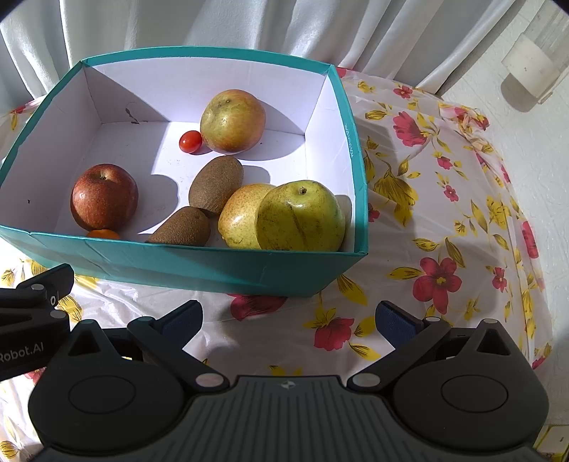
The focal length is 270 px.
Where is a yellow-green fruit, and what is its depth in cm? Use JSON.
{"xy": [299, 215], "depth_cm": 14.6}
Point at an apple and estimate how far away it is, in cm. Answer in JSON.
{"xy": [105, 193], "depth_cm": 18.4}
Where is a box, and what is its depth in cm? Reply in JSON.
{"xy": [123, 108], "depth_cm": 25.5}
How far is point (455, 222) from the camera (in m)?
0.321
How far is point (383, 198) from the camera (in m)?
0.300
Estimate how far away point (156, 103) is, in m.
0.258
